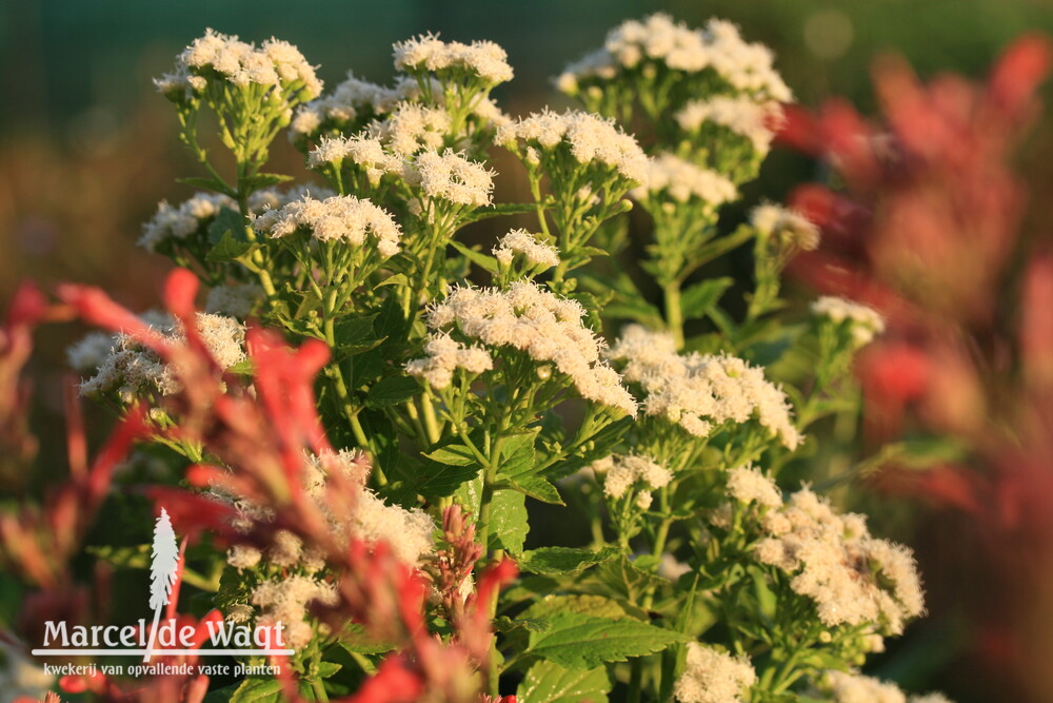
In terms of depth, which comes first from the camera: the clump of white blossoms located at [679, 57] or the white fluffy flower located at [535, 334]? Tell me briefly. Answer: That's the white fluffy flower.
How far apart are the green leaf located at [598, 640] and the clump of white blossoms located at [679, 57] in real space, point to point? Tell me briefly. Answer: About 23.5 cm apart.
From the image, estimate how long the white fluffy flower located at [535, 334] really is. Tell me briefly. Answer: close to 5.6 cm
